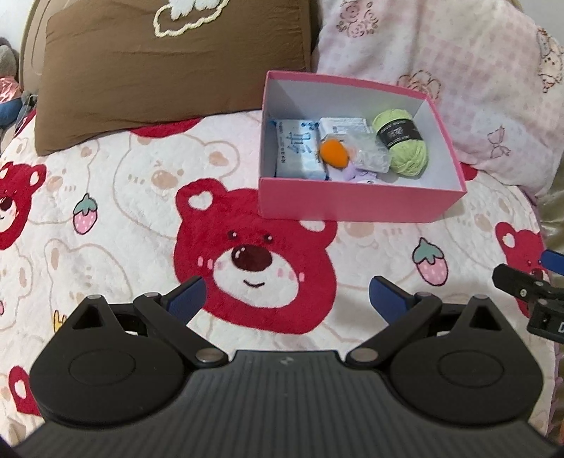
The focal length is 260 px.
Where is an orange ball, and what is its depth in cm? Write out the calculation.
Position in the image: (333, 153)
Edge pixels: (322, 141), (346, 166)
Span in the image = sqrt((346 - 322)^2 + (166 - 141)^2) = 35 px
Real span: about 5.4 cm
Distance = focal length * real span / span in the image = 260 * 5.4 / 35 = 40.1 cm
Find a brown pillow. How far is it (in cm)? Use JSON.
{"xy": [110, 75], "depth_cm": 35.4}
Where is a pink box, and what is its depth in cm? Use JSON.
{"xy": [292, 94], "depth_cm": 40.5}
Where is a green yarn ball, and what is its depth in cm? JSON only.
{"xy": [408, 156], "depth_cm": 37.8}
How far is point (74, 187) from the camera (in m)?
0.375
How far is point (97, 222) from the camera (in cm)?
35.3
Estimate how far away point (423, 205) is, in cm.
33.5
